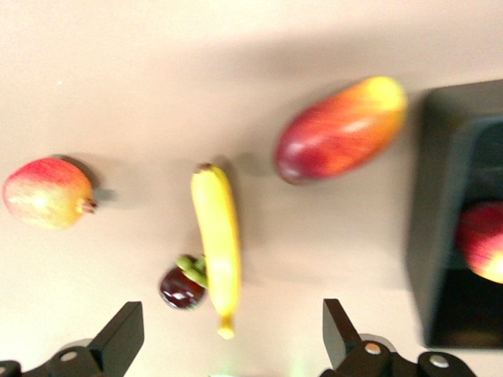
Tell me how far the end effector's fingertips are from the long yellow banana at <216, 239>.
The fingertips are 176 millimeters from the long yellow banana at <216, 239>.

